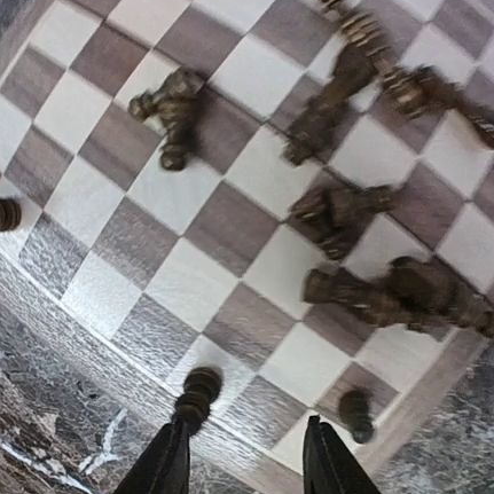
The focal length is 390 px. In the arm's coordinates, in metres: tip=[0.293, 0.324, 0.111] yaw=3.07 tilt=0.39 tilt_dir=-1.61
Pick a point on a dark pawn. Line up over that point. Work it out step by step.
Dark pawn: pixel (353, 409)
Spot straight below the gripper: (248, 352)
Gap right in the picture ≈ 0.045 m
Gap up in the picture ≈ -0.024 m
Picture right, in the arm's axes = (cos(yaw), sin(yaw)) = (cos(3.07), sin(3.07)) = (-0.997, 0.072)
Picture up, in the arm's axes = (-sin(yaw), cos(yaw)) = (-0.072, -0.997)
Move = gap right × picture right + gap up × picture up = 0.045 × (-0.997, 0.072) + (-0.024) × (-0.072, -0.997) = (-0.043, 0.027) m
New position = tip + move = (0.293, 0.324) + (-0.043, 0.027) = (0.250, 0.351) m
Distance to move = √((-0.043)² + 0.027²) = 0.051 m
Lined up already (within 0.02 m)? 0.051 ≥ 0.02, so no
